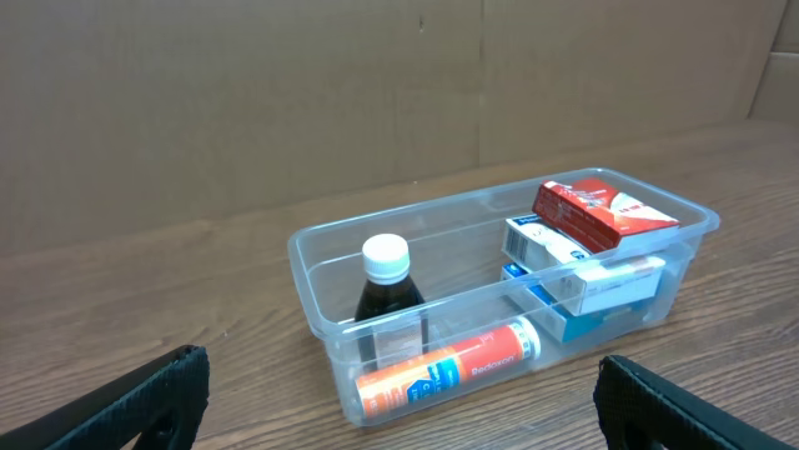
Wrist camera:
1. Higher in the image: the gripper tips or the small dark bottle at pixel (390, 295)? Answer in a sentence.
In the image, the small dark bottle at pixel (390, 295) appears higher than the gripper tips.
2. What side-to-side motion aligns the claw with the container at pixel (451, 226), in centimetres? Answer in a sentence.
To line the gripper up with the container at pixel (451, 226), it needs to move 4.6 centimetres to the right.
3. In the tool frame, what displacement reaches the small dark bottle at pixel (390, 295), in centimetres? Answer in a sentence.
In the end effector's own frame, reaching the small dark bottle at pixel (390, 295) takes a move of 0.7 centimetres to the left, 8.5 centimetres down and 14.8 centimetres forward.
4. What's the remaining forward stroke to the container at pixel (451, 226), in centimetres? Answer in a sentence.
Along where the gripper points, the separation between its tips and the container at pixel (451, 226) is 26.2 centimetres.
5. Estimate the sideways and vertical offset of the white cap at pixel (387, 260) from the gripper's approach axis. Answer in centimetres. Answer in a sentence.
In the tool frame, pointing the fingers straight at the white cap at pixel (387, 260) calls for a shift of 0.8 centimetres to the left and 5.9 centimetres down.
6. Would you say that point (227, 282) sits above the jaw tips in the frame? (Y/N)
Y.
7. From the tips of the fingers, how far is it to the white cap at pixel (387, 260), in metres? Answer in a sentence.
The white cap at pixel (387, 260) sits 0.159 metres from the gripper's fingertips.
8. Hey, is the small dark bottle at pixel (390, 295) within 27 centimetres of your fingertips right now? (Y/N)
Y.
